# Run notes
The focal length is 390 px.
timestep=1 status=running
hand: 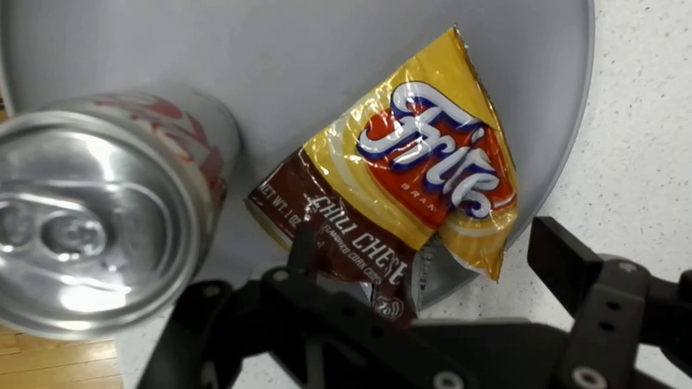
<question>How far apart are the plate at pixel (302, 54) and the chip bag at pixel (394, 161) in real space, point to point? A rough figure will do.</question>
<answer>7cm</answer>
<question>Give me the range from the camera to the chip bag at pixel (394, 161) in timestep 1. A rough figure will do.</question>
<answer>19cm</answer>
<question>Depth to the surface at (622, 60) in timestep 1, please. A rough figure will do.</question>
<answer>23cm</answer>
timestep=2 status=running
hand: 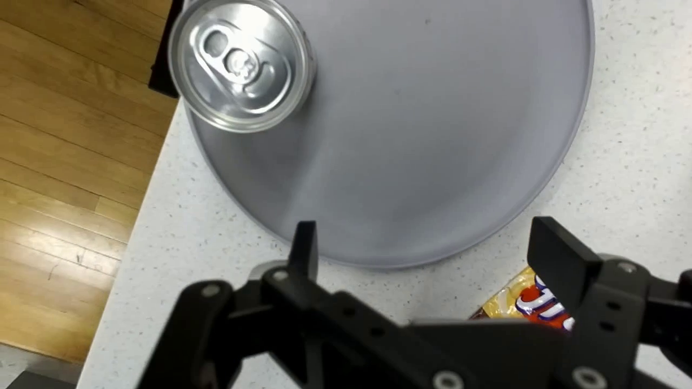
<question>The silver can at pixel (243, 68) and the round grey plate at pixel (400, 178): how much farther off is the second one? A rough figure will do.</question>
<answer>13cm</answer>
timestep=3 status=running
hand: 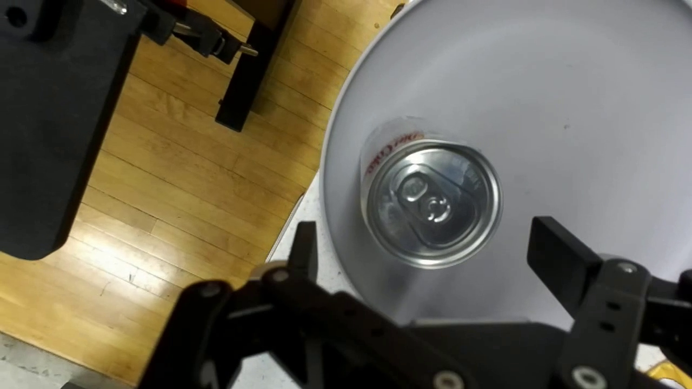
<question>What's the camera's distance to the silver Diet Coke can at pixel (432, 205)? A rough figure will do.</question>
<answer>15cm</answer>
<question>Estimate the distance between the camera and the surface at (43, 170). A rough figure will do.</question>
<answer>27cm</answer>
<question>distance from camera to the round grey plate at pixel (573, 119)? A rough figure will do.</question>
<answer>25cm</answer>
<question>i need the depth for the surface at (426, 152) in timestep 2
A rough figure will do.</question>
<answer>28cm</answer>
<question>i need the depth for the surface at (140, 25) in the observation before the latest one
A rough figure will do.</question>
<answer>101cm</answer>
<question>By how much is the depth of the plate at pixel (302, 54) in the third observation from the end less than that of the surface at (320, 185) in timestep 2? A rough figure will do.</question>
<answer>10cm</answer>
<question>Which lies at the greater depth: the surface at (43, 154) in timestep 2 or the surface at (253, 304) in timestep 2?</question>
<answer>the surface at (43, 154) in timestep 2</answer>
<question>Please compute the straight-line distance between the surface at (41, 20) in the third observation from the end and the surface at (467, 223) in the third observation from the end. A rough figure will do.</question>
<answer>19cm</answer>
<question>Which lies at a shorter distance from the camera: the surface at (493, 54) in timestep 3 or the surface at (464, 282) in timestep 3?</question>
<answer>the surface at (493, 54) in timestep 3</answer>
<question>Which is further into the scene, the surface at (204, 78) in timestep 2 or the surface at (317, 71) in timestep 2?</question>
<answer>the surface at (317, 71) in timestep 2</answer>
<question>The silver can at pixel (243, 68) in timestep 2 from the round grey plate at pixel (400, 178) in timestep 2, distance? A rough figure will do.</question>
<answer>16cm</answer>
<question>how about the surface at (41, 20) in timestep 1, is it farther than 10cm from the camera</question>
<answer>yes</answer>
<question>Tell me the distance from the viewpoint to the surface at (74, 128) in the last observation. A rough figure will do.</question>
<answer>26cm</answer>
